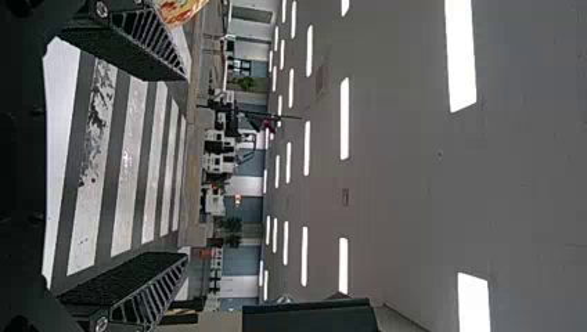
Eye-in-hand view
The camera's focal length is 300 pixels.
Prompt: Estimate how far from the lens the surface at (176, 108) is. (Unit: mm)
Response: Approximately 5223 millimetres.

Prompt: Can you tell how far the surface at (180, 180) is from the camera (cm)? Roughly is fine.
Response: I'd estimate 601 centimetres.

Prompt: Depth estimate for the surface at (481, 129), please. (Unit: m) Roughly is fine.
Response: 1.98 metres.

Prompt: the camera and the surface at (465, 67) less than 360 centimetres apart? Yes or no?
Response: Yes

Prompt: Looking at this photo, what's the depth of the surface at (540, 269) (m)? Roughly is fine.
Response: About 1.55 metres.

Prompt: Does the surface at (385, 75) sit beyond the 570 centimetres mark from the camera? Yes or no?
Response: No

